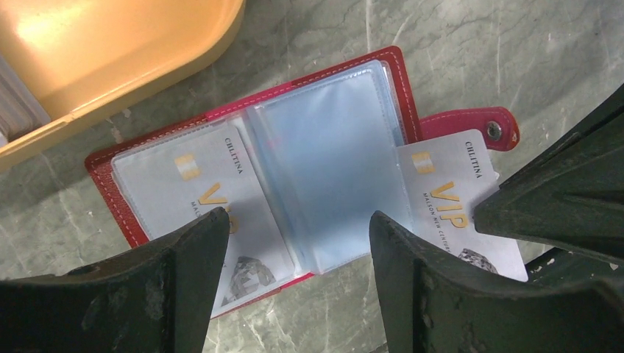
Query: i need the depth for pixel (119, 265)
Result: 80 millimeters
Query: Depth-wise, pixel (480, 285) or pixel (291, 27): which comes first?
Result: Pixel (480, 285)
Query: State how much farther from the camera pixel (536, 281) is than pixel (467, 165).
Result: 83 millimeters
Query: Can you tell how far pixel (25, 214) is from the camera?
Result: 146 millimeters
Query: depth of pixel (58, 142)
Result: 137 millimeters
